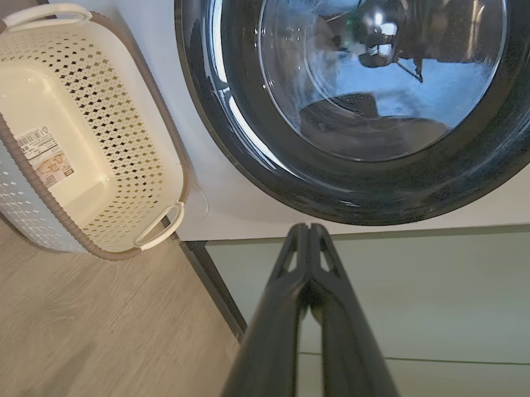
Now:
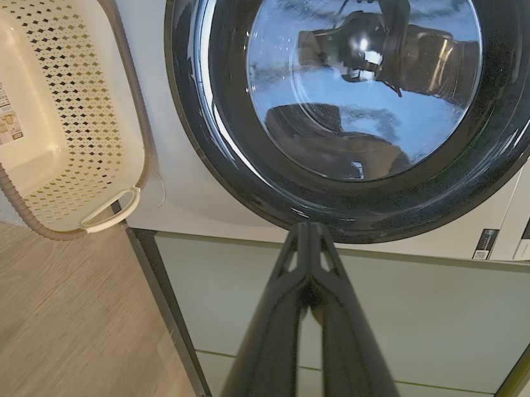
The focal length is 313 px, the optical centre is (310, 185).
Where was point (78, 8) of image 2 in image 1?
[99, 45]
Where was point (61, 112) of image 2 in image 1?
[103, 144]
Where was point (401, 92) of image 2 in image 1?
[423, 58]
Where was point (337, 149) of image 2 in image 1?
[367, 130]
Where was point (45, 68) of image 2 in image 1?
[81, 107]
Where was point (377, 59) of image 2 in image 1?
[392, 30]
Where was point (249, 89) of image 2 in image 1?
[266, 84]
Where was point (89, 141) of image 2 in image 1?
[132, 166]
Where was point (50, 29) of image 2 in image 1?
[79, 69]
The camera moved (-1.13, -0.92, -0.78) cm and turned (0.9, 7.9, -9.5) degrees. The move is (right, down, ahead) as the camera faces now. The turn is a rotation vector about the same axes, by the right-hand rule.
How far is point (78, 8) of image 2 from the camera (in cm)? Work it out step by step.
Same point in image 1: (99, 45)
Lens distortion: too large to triangulate
Depth by eye ≈ 38.8 cm
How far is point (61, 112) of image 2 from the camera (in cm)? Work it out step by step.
Same point in image 1: (103, 144)
Lens distortion: too large to triangulate
Depth by eye ≈ 47.3 cm
